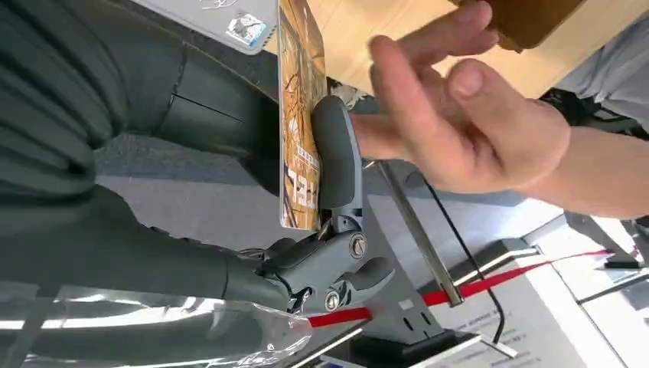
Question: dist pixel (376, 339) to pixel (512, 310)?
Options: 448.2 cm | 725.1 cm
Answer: 448.2 cm

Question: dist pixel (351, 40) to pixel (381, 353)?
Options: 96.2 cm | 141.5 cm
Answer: 96.2 cm

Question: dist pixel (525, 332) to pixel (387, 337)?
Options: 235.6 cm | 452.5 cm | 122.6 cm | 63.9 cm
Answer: 452.5 cm

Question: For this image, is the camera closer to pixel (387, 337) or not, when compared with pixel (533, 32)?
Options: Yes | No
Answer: No

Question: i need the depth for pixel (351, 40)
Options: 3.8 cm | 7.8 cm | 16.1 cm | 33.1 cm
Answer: 33.1 cm

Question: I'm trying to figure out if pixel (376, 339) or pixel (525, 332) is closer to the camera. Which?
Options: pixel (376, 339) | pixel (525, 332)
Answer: pixel (376, 339)

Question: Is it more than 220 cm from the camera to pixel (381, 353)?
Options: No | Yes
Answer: No

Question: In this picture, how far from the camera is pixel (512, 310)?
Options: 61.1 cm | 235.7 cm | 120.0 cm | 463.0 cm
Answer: 463.0 cm

